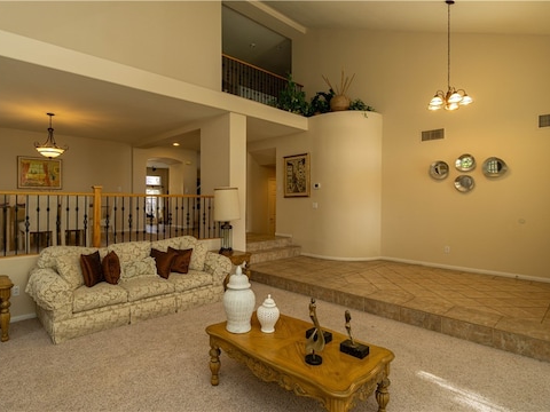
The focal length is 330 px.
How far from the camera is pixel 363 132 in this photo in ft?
22.3

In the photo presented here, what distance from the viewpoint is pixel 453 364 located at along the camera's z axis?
2936 mm

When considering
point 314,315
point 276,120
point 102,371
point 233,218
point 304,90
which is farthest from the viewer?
point 304,90

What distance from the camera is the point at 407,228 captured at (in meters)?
6.59

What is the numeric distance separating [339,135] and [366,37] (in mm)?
2244

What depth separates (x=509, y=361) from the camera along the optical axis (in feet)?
9.97

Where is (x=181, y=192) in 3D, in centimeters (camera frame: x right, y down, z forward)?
(-302, -43, 1041)

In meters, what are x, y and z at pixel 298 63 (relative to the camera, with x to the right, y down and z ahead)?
(0.59, -3.68, 8.50)

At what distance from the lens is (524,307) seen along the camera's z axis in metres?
3.91

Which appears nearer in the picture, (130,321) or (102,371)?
(102,371)

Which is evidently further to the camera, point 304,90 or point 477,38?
point 304,90

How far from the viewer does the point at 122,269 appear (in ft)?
13.2

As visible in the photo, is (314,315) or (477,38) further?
(477,38)

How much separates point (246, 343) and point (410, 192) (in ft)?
17.2

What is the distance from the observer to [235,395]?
237 cm

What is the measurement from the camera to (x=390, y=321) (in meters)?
3.96

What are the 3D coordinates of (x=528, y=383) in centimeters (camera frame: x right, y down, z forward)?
(196, 138, 266)

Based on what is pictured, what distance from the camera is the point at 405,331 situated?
12.0 feet

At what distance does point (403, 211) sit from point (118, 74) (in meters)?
5.51

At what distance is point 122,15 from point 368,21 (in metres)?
4.54

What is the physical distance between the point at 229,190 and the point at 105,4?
10.1 feet

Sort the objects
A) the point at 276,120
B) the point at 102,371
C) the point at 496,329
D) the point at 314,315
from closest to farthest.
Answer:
the point at 314,315 → the point at 102,371 → the point at 496,329 → the point at 276,120

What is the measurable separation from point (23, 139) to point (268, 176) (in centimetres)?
606
